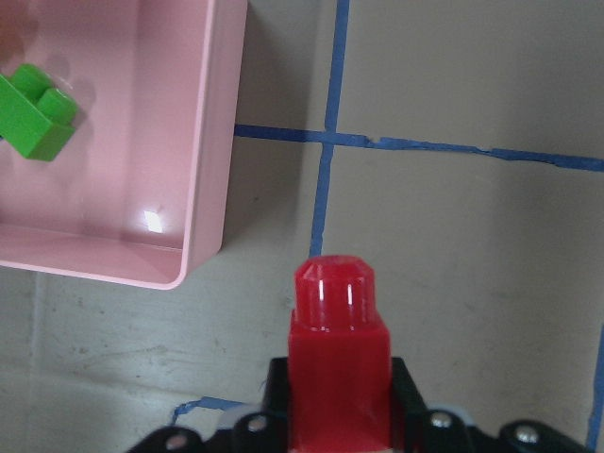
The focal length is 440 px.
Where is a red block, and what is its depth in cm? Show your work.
Pixel: (338, 362)
Opposite edges: (289, 354), (390, 354)
Span in the image = 390 - 289 = 101 px
Actual span ≈ 3.1 cm
Distance = focal length × actual span / span in the image = 440 × 3.1 / 101 = 13.5 cm
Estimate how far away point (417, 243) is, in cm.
35.8
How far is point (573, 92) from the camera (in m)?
0.338
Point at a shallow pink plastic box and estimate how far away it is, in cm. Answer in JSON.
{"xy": [126, 207], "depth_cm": 38.2}
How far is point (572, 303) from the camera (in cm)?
34.7
